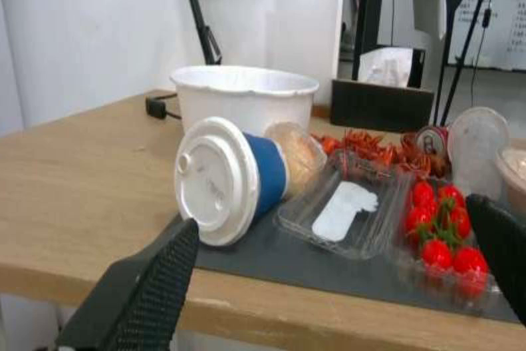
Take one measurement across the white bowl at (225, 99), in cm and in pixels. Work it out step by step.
Real span: about 18.2 cm
Endpoints: (177, 97), (312, 103)
Span in the image = sqrt((312 - 177)^2 + (103 - 97)^2) = 135 px
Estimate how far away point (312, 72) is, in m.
0.79
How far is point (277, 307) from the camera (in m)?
0.24
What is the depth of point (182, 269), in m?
0.10
